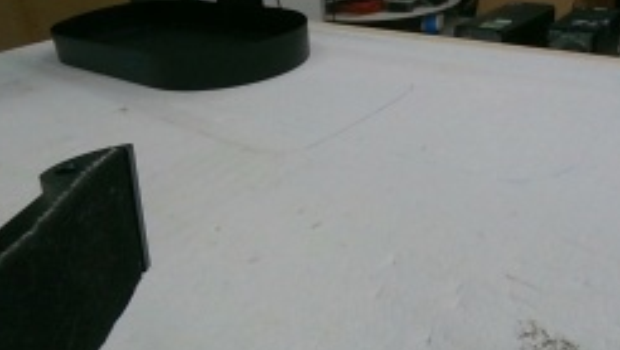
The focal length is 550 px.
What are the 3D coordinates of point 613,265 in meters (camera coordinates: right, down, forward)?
(0.113, 0.034, 0.198)

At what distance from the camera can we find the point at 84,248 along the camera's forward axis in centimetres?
8.1

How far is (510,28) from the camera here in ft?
5.195

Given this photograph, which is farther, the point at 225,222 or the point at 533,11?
the point at 533,11

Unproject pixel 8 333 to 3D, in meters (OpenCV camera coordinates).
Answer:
(-0.034, 0.018, 0.065)

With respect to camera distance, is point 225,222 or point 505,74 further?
point 505,74

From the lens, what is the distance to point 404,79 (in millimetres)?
400

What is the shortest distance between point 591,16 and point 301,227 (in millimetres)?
1791

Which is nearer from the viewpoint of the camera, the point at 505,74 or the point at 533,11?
the point at 505,74

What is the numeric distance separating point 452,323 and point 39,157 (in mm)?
274

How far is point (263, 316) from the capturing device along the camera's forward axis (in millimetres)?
198

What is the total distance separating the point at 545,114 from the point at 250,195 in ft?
0.599

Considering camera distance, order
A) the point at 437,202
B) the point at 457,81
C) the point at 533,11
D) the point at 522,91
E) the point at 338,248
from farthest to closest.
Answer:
the point at 533,11
the point at 457,81
the point at 522,91
the point at 437,202
the point at 338,248

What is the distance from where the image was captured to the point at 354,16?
2.985m

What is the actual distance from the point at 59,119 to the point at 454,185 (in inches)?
11.43

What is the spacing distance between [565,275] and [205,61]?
0.304m

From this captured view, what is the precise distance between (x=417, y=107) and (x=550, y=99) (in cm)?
8.5

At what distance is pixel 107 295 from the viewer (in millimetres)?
87

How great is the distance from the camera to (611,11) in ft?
5.569

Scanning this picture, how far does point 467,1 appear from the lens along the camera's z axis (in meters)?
3.087

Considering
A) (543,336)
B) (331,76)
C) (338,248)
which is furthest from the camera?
(331,76)

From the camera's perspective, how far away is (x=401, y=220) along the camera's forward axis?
24.0 cm

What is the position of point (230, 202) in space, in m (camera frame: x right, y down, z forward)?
(-0.038, 0.013, 0.270)
